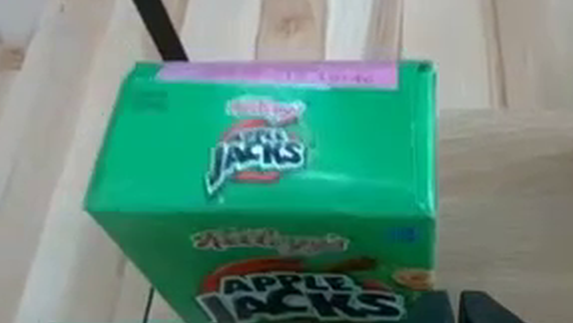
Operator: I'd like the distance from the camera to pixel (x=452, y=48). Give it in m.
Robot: 0.364
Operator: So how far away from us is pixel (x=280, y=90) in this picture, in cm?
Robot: 14.5
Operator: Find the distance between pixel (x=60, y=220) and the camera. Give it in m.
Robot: 0.345
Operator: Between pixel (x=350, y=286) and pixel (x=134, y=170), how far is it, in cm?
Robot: 5.6
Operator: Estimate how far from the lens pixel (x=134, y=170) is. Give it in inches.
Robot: 5.6
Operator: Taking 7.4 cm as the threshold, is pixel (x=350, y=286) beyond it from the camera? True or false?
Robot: True
